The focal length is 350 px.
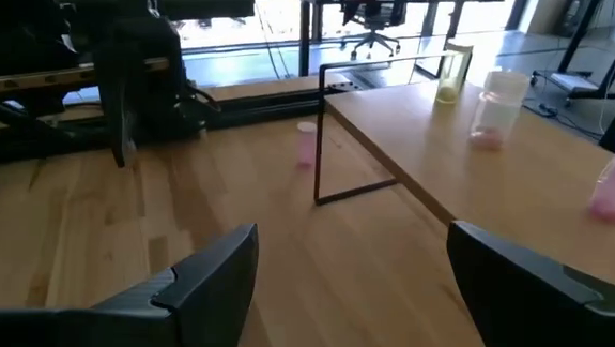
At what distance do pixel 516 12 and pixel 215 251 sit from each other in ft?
18.112

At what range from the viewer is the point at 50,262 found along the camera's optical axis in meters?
0.364

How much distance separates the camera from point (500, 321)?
7.7cm

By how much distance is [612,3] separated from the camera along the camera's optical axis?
12.309 ft

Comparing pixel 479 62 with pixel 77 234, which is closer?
pixel 77 234

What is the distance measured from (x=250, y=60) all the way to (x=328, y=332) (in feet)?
11.121

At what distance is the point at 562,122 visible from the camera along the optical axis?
2542 millimetres

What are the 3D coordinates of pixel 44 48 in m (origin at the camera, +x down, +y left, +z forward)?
(-0.079, 0.167, 0.227)

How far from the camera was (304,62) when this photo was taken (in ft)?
8.766

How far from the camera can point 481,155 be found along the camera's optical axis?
11.10 inches

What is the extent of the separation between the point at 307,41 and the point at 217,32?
55.00 inches

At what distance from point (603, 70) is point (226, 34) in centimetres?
379.9

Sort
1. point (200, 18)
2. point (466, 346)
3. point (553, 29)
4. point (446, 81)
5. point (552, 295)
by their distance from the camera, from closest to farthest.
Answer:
point (552, 295) → point (466, 346) → point (446, 81) → point (200, 18) → point (553, 29)

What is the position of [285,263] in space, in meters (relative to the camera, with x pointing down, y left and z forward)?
(0.097, 0.023, 0.371)

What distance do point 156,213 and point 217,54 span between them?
339.1 cm

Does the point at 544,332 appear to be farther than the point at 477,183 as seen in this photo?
No

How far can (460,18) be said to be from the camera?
2923 millimetres

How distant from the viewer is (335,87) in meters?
0.719

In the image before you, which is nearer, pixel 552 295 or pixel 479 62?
pixel 552 295

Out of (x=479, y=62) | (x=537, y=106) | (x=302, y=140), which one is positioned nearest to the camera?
(x=302, y=140)

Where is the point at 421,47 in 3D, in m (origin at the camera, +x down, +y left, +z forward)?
(-1.357, -1.238, 3.670)

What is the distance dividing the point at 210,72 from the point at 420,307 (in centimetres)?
311.9

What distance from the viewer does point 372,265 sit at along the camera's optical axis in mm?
372
